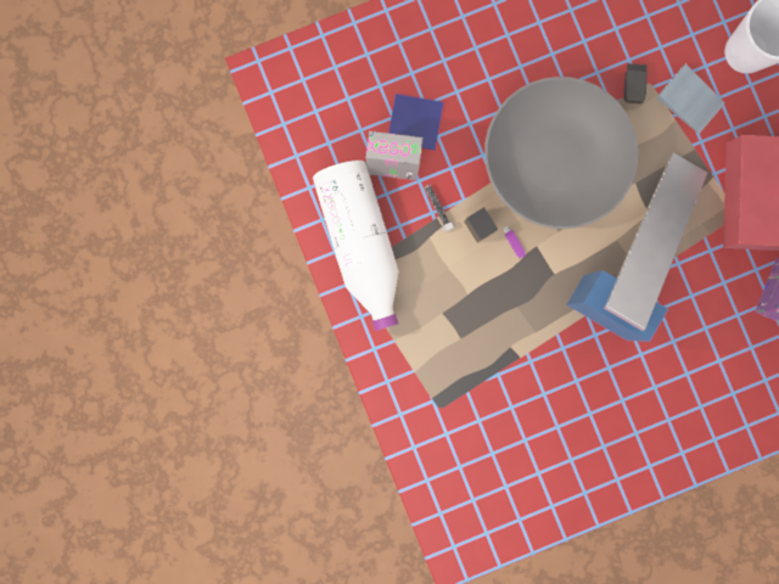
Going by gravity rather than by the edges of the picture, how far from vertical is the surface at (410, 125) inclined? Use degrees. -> 90
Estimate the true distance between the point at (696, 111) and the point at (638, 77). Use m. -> 0.087
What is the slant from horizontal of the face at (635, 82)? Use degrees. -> 0
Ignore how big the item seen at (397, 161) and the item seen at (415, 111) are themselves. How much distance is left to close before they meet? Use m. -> 0.011
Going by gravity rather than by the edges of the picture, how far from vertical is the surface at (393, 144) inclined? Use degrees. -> 90
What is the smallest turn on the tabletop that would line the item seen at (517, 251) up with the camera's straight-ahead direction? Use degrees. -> 32
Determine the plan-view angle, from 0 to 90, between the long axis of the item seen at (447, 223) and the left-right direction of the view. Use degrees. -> 63
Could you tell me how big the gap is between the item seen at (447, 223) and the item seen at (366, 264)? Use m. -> 0.065
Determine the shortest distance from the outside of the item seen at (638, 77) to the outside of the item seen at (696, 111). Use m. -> 0.016
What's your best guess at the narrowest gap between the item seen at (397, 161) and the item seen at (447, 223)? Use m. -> 0.015
